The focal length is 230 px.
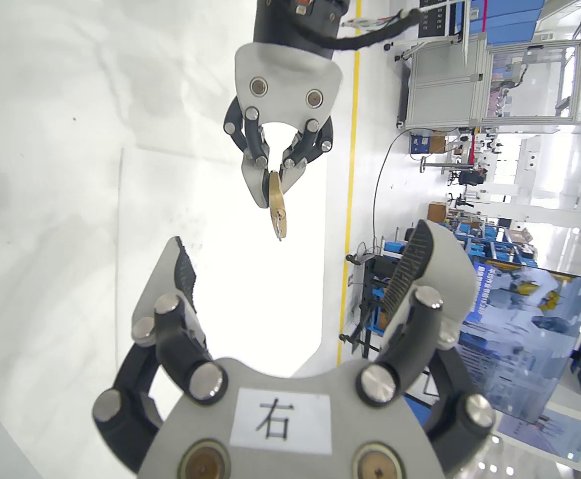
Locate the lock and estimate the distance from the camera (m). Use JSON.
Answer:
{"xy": [277, 204], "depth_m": 0.182}

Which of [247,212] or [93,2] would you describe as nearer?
[93,2]

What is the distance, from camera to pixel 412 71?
2.683 m

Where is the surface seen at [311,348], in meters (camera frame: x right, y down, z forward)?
(0.064, 0.315, 0.686)

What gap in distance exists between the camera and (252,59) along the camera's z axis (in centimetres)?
13.8

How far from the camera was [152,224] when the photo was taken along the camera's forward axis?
0.943 feet

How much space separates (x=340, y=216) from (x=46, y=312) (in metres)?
2.228

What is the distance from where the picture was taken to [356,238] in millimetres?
2651

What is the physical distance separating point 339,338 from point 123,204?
2931 millimetres

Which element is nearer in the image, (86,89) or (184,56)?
(86,89)

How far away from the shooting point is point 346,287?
2.699m

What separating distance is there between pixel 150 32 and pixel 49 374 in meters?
0.411

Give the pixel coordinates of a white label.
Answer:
(280, 419)

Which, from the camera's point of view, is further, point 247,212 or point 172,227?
point 247,212

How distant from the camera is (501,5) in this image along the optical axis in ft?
13.366

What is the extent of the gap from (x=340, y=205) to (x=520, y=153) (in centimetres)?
622.6

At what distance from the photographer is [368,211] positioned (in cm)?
276.8

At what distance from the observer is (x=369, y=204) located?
2.757m

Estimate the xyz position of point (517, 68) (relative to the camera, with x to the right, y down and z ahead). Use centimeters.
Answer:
(244.9, -181.4, 215.5)
